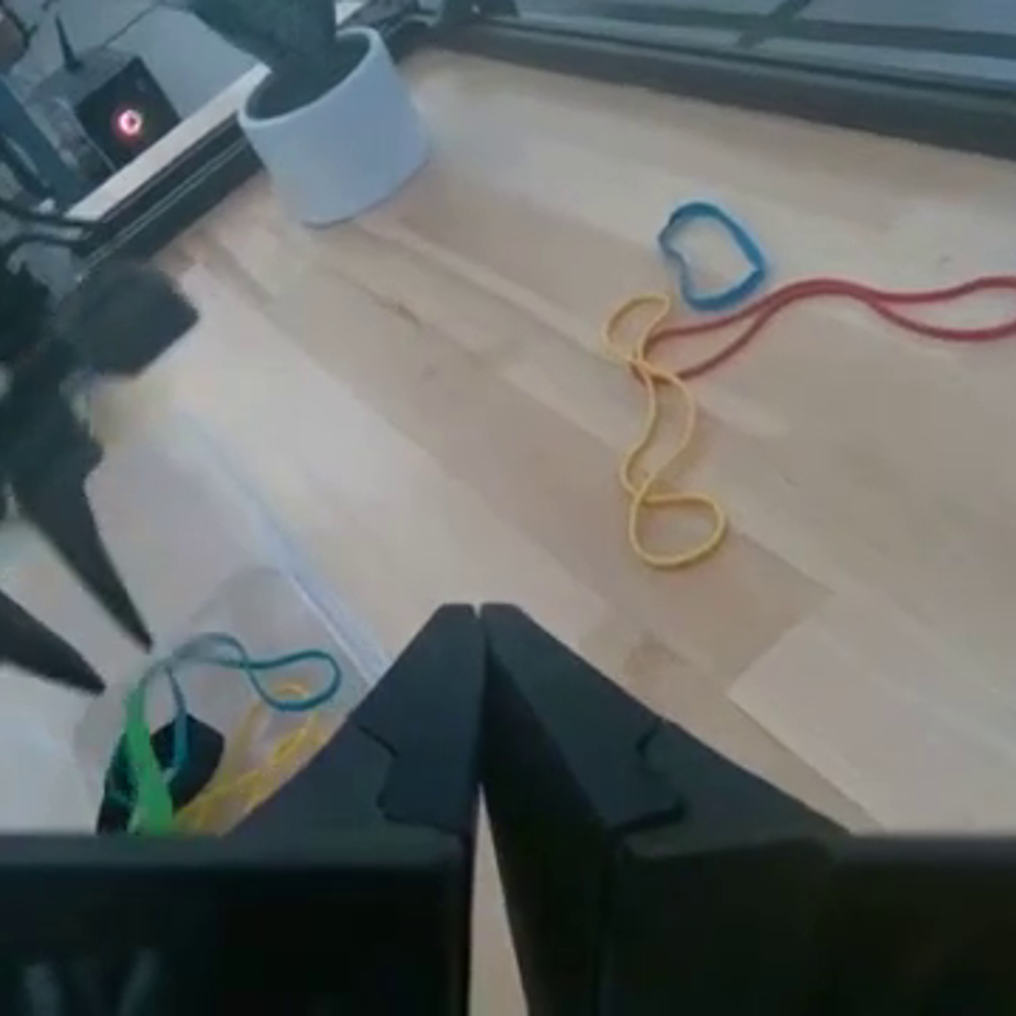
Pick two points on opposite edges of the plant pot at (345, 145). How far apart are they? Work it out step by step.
Real size ≈ 9.8 cm
Opposite edges: (265, 169), (407, 93)
Apparent size = √((407 − 265)² + (169 − 93)²) = 161 px
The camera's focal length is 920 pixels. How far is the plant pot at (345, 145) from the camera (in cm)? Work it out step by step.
Depth = focal length × real size ÷ apparent size = 920 × 9.8 ÷ 161 = 56.0 cm
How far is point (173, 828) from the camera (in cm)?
31.8
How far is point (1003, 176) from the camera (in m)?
0.354
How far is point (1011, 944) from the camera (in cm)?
3.5
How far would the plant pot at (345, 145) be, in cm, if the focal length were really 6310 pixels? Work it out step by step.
Depth = focal length × real size ÷ apparent size = 6310 × 9.8 ÷ 161 = 384.1 cm
